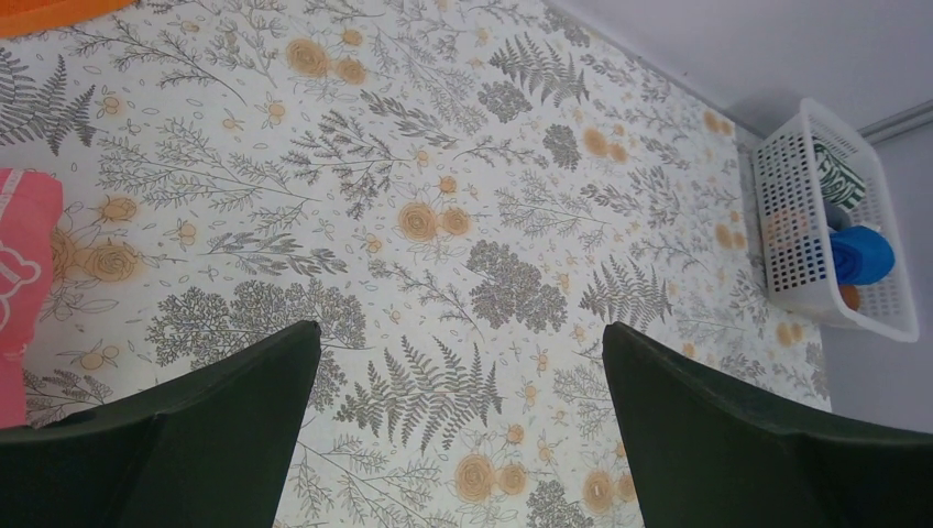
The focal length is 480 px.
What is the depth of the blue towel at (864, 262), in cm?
71.2
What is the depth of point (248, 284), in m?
0.363
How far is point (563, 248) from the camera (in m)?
0.536
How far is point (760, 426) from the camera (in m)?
0.071
